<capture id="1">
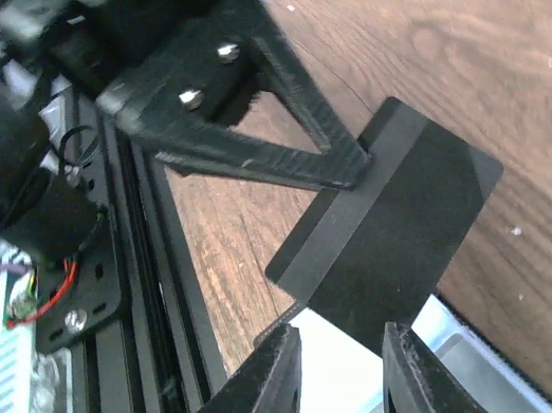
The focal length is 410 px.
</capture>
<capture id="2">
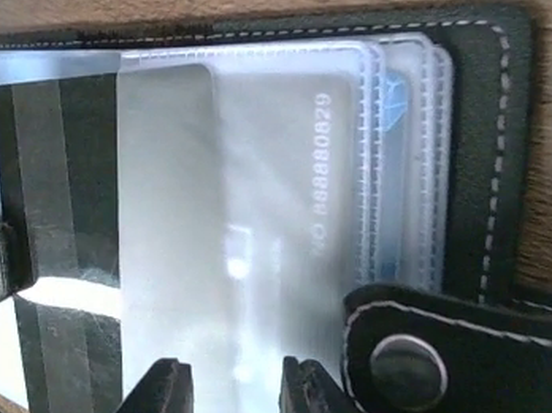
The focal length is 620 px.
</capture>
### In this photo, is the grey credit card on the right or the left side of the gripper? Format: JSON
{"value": "left"}

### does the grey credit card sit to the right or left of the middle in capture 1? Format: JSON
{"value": "right"}

